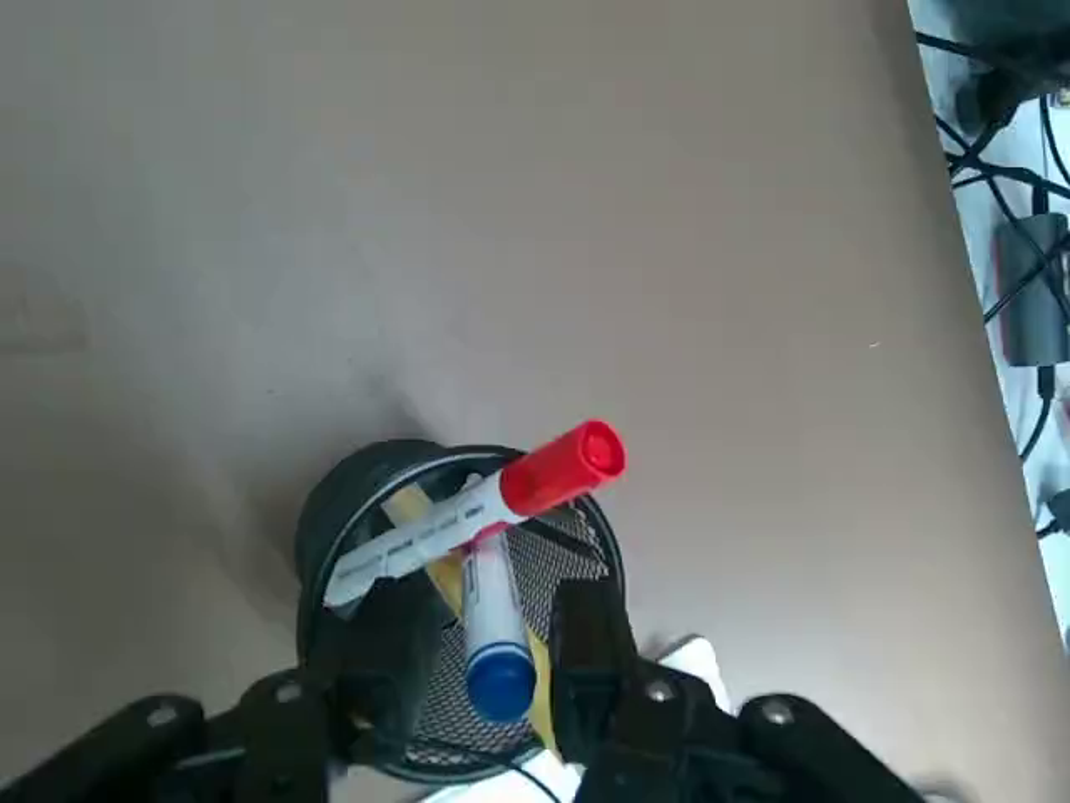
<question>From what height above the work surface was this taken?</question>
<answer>10.2 inches.</answer>
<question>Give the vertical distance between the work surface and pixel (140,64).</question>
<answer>0.0 inches.</answer>
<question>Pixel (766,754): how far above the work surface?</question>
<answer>7.4 inches.</answer>
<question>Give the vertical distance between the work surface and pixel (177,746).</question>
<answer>6.3 inches.</answer>
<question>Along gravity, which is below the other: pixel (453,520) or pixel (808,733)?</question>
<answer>Pixel (453,520).</answer>
